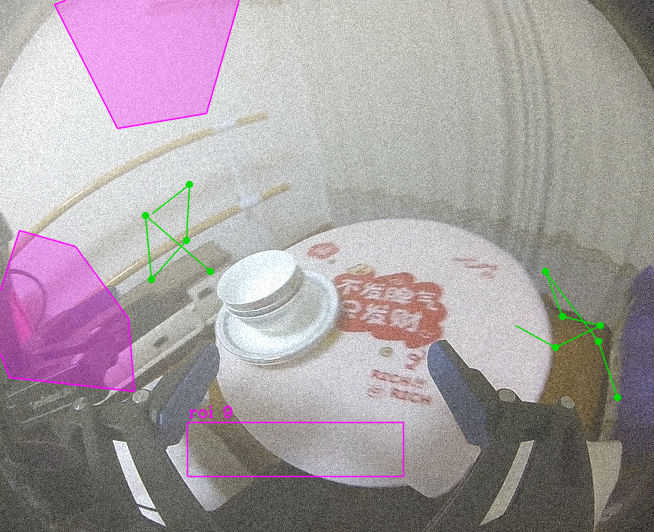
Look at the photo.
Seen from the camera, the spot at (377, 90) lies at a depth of 102.4 centimeters.
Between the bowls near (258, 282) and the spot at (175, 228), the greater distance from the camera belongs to the spot at (175, 228).
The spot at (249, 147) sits 134.7 centimeters from the camera.
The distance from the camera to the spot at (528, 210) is 76.1 centimeters.
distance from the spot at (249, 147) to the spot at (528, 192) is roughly 147.0 centimeters
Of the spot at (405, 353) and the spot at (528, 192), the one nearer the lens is the spot at (405, 353).
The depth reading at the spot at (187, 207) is 121.1 centimeters.
